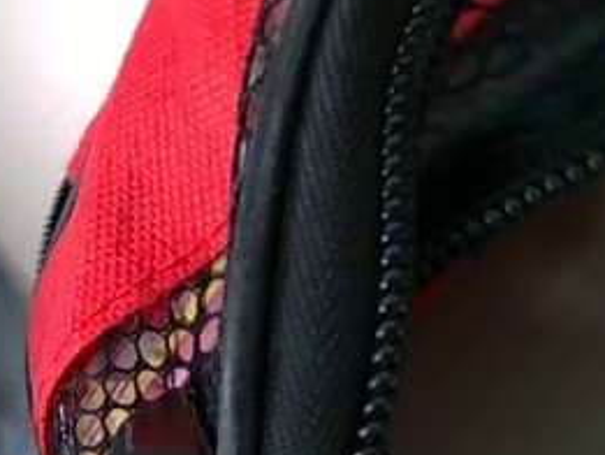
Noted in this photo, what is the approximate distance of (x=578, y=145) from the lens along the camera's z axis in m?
0.080

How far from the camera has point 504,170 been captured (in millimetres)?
80

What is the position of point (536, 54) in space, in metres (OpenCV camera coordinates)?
(0.018, -0.014, 0.080)

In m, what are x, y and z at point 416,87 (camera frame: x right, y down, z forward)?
(0.008, -0.010, 0.068)

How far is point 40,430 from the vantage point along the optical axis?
10.5 cm

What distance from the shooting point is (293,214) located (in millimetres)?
65

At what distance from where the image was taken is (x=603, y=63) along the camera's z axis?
0.263 ft

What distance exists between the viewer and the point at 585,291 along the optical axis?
11.3cm

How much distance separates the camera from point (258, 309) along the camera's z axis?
0.211 feet

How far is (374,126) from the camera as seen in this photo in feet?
0.216

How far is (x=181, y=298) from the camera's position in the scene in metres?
0.092

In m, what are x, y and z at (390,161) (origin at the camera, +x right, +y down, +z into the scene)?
(0.006, -0.004, 0.066)
